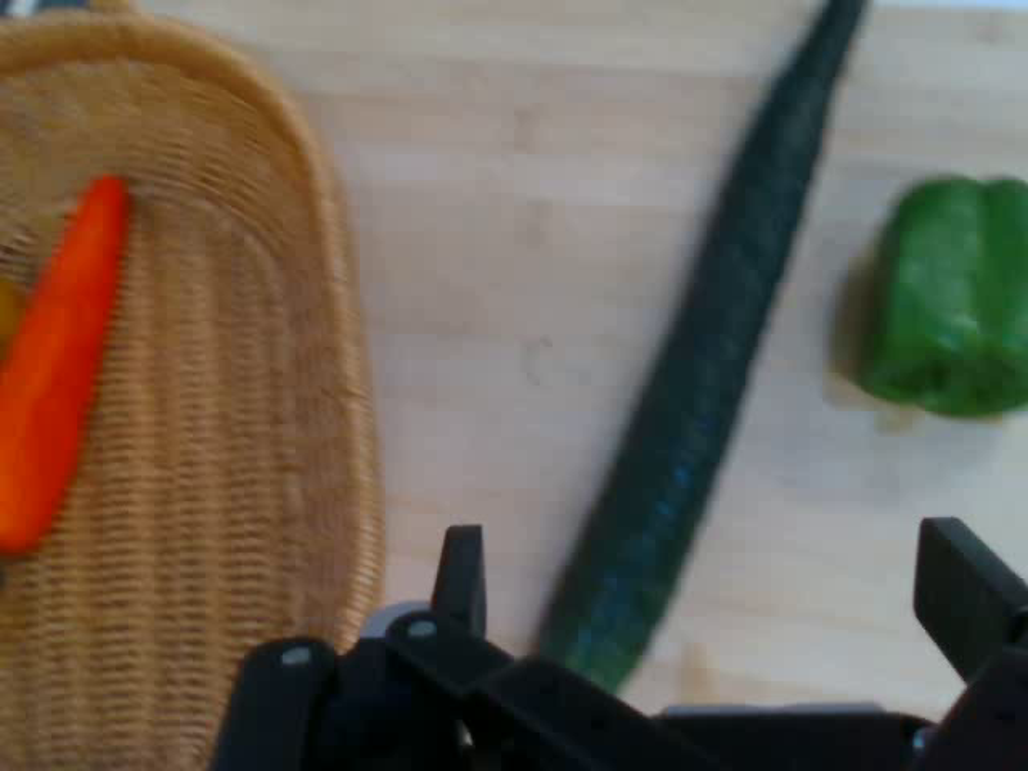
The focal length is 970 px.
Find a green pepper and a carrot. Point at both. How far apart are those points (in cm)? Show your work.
Green pepper: pixel (946, 299), depth ≈ 32.7 cm
Carrot: pixel (55, 368), depth ≈ 40.0 cm
Offset in the image plane ≈ 33.2 cm
Depth offset = 40.0 − 32.7 = 7.3 cm
Straight-line distance = √(offset in the image plane² + depth offset²) = √(33.2² + 7.3²) = 34.0 cm
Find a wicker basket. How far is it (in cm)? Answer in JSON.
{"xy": [243, 484], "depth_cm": 40.4}
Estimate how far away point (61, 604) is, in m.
0.396
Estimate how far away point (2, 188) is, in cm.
45.2
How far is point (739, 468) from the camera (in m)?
0.380
